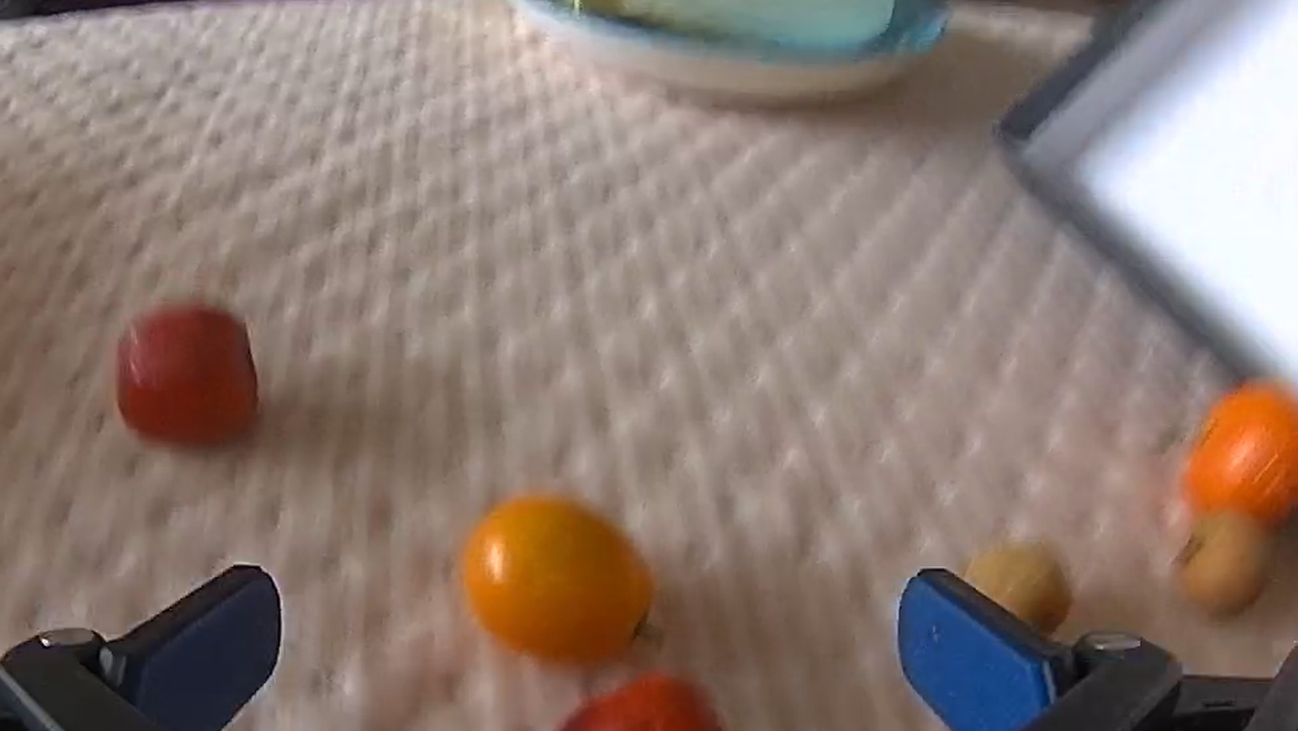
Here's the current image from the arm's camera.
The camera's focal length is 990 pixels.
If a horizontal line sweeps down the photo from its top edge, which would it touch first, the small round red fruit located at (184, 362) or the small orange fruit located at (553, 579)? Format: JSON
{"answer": "the small round red fruit"}
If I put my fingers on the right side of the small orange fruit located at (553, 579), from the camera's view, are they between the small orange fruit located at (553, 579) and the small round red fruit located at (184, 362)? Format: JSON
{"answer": "no"}
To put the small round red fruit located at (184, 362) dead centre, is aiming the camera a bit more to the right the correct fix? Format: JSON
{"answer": "no"}
